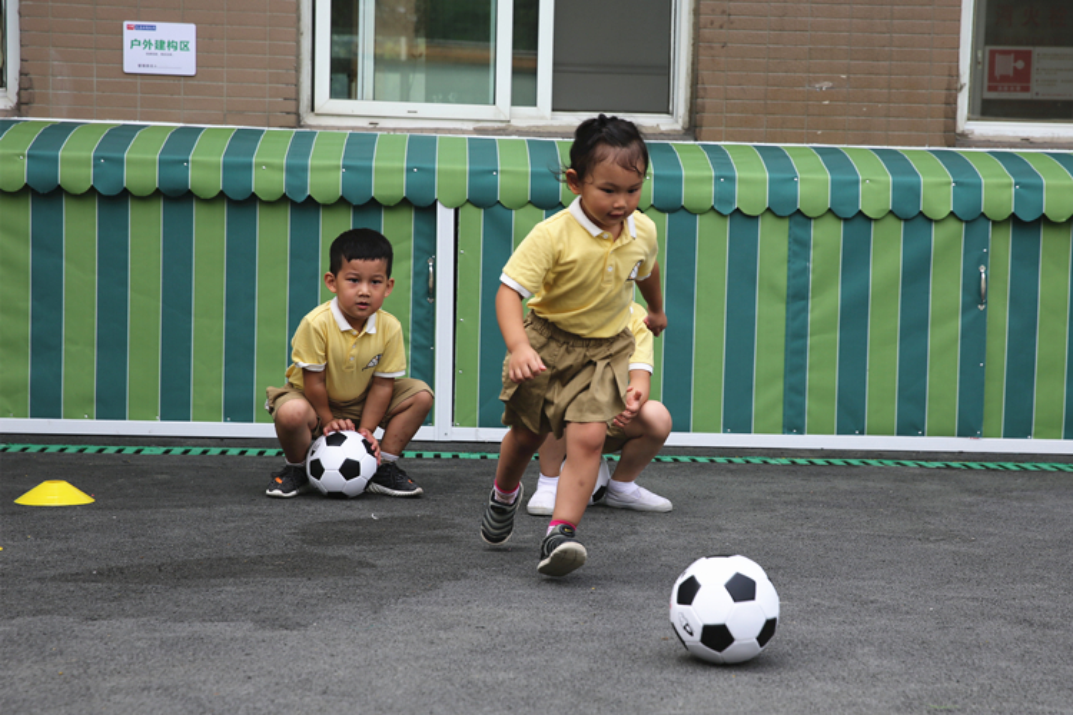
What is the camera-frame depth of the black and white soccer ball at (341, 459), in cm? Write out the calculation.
Edges: (306, 464), (377, 464)
Physical size across the line of sight ~ 30.8 cm
Size in pixels = 377 - 306 = 71 px
Focal length ~ 1080 px
Depth = focal length * physical size / size in pixels = 1080 * 30.8 / 71 = 468.5 cm
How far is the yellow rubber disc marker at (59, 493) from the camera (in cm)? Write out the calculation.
Edges: (15, 500), (94, 499)
Physical size across the line of sight ~ 31.7 cm
Size in pixels = sqrt((94 - 15)**2 + (500 - 499)**2) = 79 px
Depth = focal length * physical size / size in pixels = 1080 * 31.7 / 79 = 433.4 cm
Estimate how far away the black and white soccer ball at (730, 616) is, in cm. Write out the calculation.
Edges: (669, 609), (780, 609)
Physical size across the line of sight ~ 25.4 cm
Size in pixels = 780 - 669 = 111 px
Depth = focal length * physical size / size in pixels = 1080 * 25.4 / 111 = 247.1 cm
